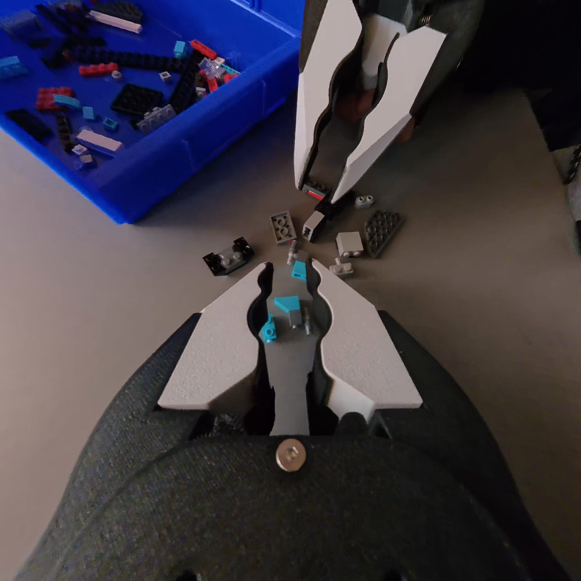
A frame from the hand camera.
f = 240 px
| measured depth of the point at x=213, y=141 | 16.9cm |
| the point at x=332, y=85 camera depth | 14.8cm |
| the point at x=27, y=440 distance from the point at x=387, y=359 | 18.7cm |
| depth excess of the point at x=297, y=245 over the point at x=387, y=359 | 11.3cm |
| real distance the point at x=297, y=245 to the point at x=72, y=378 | 16.5cm |
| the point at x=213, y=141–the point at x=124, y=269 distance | 10.8cm |
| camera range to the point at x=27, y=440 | 12.9cm |
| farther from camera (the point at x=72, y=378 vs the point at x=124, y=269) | the point at x=124, y=269 |
